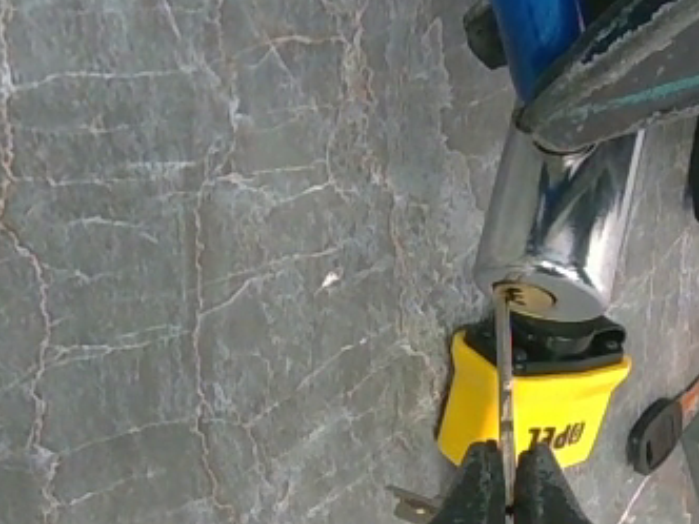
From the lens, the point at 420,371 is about 0.235 m away.
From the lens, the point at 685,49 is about 0.127 m away.
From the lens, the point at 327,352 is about 0.214 m away.
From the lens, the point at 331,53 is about 0.191 m away.
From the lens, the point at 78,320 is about 0.176 m away.
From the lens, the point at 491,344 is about 0.229 m away.
